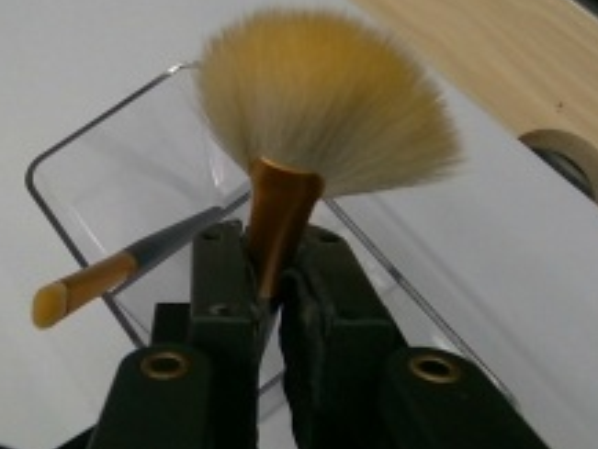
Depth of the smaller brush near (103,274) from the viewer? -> 13.6 centimeters.
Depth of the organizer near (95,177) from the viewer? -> 16.9 centimeters.
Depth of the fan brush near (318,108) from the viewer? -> 8.2 centimeters.
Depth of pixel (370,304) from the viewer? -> 8.2 centimeters.
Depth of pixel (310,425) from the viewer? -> 7.9 centimeters.
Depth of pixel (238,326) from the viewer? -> 7.6 centimeters.
